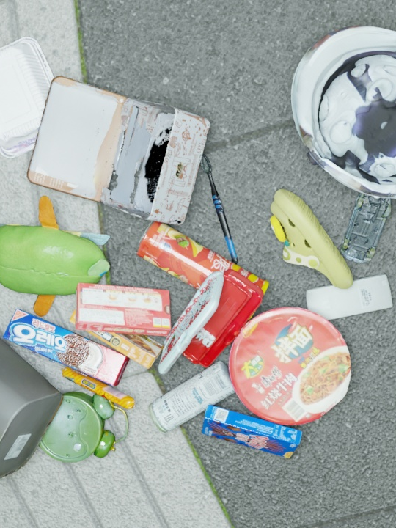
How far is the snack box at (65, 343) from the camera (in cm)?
113.2
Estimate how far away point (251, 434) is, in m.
1.092
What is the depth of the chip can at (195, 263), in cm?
109.2
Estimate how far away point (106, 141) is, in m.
0.998
